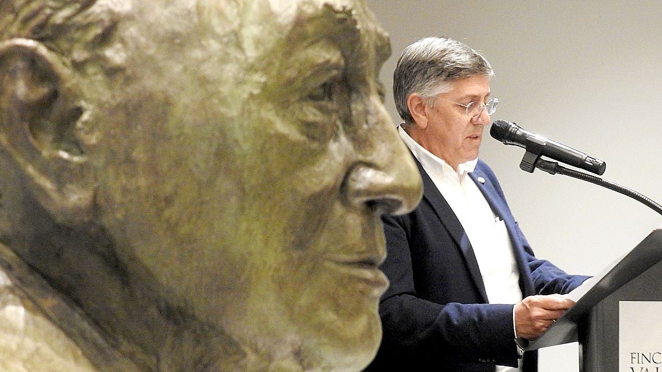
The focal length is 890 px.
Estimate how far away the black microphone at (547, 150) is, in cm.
186.8
